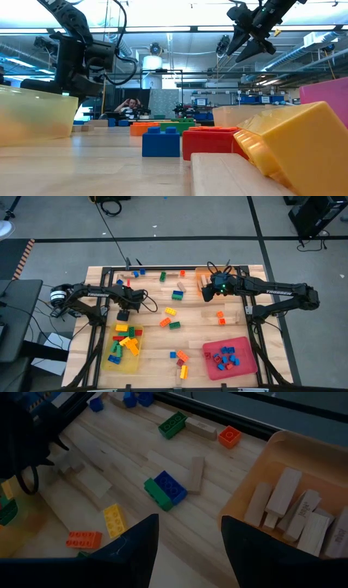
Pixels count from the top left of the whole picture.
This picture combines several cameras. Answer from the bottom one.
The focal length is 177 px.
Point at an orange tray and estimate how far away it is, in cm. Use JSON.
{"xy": [283, 444], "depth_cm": 29.1}
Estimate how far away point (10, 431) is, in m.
0.29
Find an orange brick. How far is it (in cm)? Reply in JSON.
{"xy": [84, 539], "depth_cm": 33.6}
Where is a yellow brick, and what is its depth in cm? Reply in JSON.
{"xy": [113, 521], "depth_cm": 33.7}
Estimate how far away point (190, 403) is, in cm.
42.1
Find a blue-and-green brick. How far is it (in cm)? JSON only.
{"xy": [165, 490], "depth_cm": 32.9}
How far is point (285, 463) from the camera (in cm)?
31.2
